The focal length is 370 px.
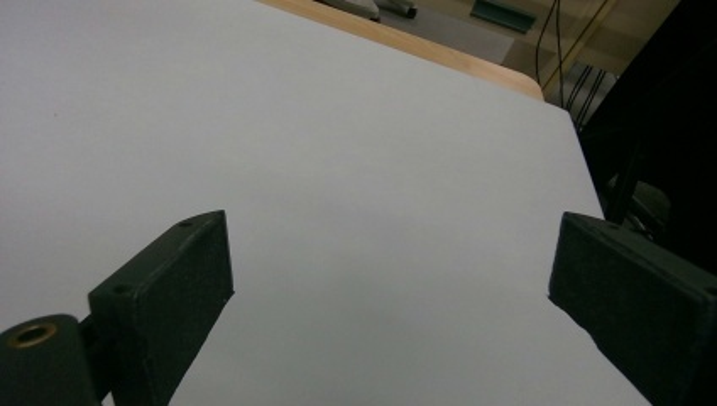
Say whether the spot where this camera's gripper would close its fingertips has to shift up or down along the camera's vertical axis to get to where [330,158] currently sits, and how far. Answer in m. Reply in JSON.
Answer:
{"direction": "up", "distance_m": 0.037}

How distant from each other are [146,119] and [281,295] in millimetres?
140

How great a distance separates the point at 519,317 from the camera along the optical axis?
7.50 inches

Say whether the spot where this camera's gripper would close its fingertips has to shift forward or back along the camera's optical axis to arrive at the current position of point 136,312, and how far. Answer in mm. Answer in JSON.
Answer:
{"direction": "back", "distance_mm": 52}

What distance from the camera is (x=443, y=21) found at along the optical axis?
70.69 inches

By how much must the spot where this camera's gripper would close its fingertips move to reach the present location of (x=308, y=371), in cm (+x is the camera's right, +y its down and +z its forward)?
(-2.9, 6.0, 3.7)

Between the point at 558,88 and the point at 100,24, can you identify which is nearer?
the point at 100,24

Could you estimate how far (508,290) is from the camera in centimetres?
20.0

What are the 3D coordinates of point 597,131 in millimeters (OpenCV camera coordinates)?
(659, -199, 997)

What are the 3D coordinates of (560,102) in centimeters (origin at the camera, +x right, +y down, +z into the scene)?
(69.2, -34.5, 124.0)

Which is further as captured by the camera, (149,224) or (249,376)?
(149,224)

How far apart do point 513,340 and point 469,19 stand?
119.6 centimetres

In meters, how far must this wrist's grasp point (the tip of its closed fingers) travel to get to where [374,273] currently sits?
0.079

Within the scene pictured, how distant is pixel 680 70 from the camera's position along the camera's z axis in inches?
32.46

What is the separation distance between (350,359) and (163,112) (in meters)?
0.183

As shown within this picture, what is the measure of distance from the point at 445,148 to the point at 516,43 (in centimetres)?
146.3

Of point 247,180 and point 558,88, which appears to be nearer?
point 247,180

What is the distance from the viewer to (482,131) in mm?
296

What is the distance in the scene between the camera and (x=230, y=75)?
0.265 metres

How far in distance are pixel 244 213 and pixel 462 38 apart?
180.7 centimetres

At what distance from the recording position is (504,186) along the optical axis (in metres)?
0.258

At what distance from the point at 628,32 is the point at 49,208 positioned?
1.330 meters

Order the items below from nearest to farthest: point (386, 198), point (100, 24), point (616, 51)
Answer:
point (386, 198) → point (100, 24) → point (616, 51)

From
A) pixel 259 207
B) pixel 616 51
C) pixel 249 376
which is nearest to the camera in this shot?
pixel 249 376

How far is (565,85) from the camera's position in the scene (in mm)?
1221

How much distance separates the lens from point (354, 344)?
16.1 centimetres

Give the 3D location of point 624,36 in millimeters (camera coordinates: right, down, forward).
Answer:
(757, -473, 1028)
